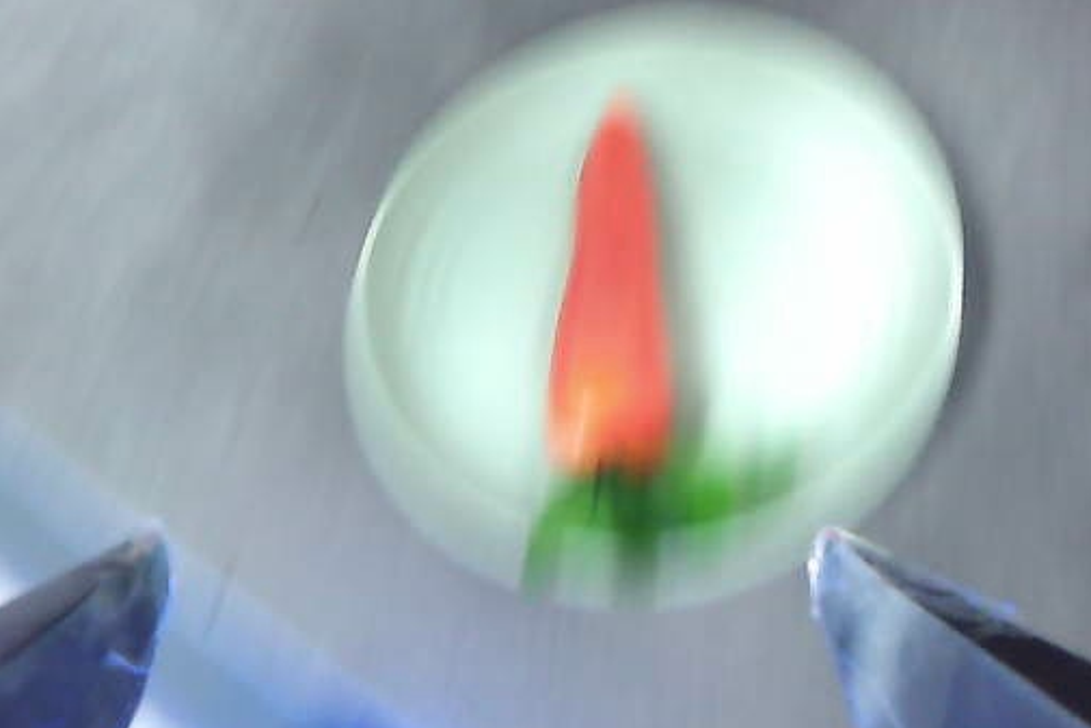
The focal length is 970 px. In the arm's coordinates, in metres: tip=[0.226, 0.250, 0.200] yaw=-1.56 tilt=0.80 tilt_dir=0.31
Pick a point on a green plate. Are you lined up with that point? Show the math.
Green plate: pixel (813, 251)
Going straight down, the gripper lands at: (664, 674)
Error right in the picture ~ 0.057 m
Error up in the picture ~ 0.132 m
Picture right, in the arm's axes = (cos(yaw), sin(yaw)) = (cos(-1.56), sin(-1.56)) = (0.011, -1.000)
Picture up, in the arm's axes = (-sin(yaw), cos(yaw)) = (1.000, 0.011)
Move = error right * picture right + error up * picture up = 0.057 * (0.011, -1.000) + 0.132 * (1.000, 0.011) = (0.133, -0.056) m
New position = tip + move = (0.226, 0.250) + (0.133, -0.056) = (0.359, 0.194) m
Length of the move = sqrt(0.133**2 + (-0.056)**2) = 0.144 m
Lined up (within 0.02 m)? 0.144 >= 0.02, so no
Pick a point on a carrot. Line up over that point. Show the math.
Carrot: pixel (612, 366)
Going straight down, the gripper lands at: (664, 674)
Error right in the picture ~ -0.005 m
Error up in the picture ~ 0.085 m
Picture right, in the arm's axes = (cos(yaw), sin(yaw)) = (cos(-1.56), sin(-1.56)) = (0.011, -1.000)
Picture up, in the arm's axes = (-sin(yaw), cos(yaw)) = (1.000, 0.011)
Move = error right * picture right + error up * picture up = -0.005 * (0.011, -1.000) + 0.085 * (1.000, 0.011) = (0.085, 0.006) m
New position = tip + move = (0.226, 0.250) + (0.085, 0.006) = (0.311, 0.256) m
Length of the move = sqrt(0.085**2 + 0.006**2) = 0.085 m
Lined up already (within 0.02 m)? 0.085 >= 0.02, so no
